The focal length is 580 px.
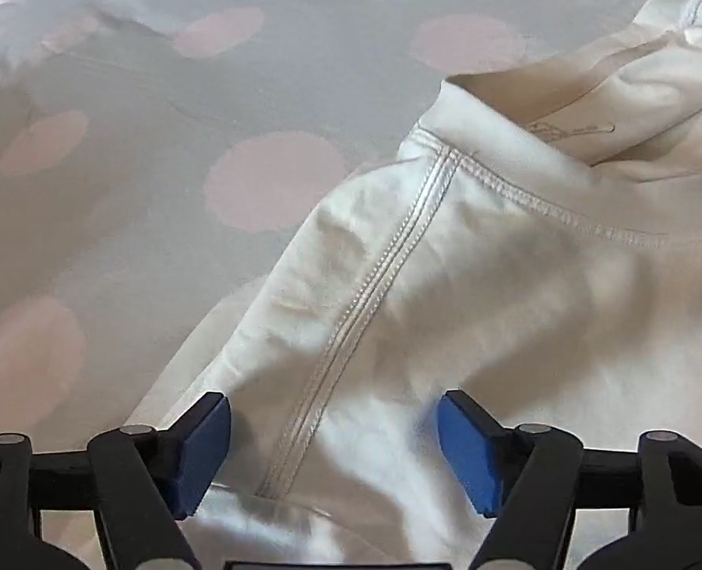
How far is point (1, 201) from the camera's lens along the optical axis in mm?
313

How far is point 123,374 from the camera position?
222mm

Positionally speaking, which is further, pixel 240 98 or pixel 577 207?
pixel 240 98

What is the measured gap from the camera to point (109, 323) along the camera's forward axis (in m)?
0.239

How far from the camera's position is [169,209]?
27.6cm

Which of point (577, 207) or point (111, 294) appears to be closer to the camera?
point (577, 207)

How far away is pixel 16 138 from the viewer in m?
0.355

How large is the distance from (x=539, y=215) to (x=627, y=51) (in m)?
0.136

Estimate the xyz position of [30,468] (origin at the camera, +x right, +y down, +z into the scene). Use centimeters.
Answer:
(-5.2, 3.1, 8.2)

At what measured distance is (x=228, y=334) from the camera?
226mm

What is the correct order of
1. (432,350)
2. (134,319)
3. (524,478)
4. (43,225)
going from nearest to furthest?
(524,478)
(432,350)
(134,319)
(43,225)

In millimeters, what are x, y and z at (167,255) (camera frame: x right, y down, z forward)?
(-84, -13, 258)

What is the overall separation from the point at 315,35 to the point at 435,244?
244 millimetres

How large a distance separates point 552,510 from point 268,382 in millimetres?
98

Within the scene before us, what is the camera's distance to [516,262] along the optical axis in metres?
0.176

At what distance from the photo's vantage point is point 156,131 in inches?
12.66

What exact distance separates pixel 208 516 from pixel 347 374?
0.057 metres

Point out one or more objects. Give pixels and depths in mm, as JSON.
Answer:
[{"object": "white sweatshirt", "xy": [568, 292], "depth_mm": 176}]
